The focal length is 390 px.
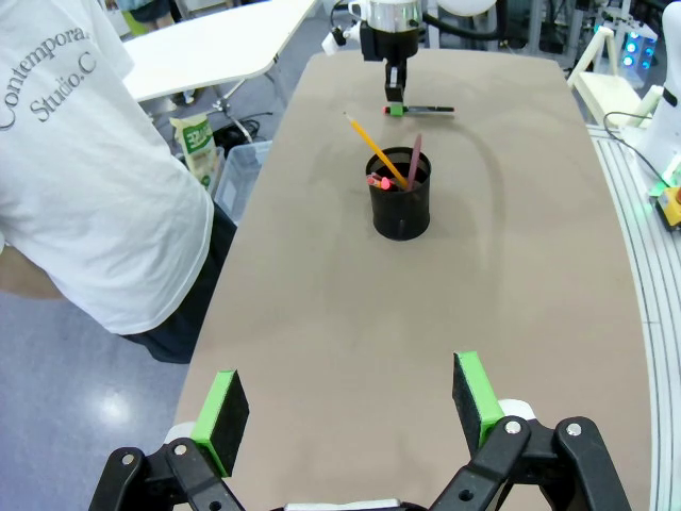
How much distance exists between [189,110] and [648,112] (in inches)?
112.63

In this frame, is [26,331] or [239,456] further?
[26,331]

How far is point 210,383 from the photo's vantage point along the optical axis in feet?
1.514

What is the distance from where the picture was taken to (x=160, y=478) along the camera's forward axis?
9.3 centimetres

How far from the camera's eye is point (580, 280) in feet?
1.488

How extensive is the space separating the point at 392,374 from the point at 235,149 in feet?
5.848

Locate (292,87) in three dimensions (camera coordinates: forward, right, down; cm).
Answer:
(243.9, -34.7, -120.5)

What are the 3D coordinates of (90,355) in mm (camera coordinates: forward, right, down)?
(1598, -1250, 450)

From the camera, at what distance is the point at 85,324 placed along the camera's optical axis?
1702 millimetres

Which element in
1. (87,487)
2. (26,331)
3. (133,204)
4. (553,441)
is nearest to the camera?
(553,441)

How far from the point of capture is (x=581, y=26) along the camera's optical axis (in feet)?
5.827

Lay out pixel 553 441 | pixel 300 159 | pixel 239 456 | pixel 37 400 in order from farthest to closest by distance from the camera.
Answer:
pixel 37 400 > pixel 300 159 > pixel 239 456 > pixel 553 441

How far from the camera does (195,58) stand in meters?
1.000

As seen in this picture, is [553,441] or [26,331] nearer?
[553,441]

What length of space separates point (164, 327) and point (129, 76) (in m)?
0.924

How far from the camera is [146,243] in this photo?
0.574 m

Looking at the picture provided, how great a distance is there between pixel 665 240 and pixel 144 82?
4.682 ft

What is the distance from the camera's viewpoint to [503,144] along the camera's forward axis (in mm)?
603

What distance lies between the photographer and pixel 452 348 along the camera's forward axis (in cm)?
44.0

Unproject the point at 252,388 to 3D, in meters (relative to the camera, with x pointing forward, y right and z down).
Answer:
(0.452, -0.111, 0.153)

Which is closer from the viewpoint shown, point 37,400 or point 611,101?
point 611,101

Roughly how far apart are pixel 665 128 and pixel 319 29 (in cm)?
303.0

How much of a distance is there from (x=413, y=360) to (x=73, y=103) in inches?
22.25
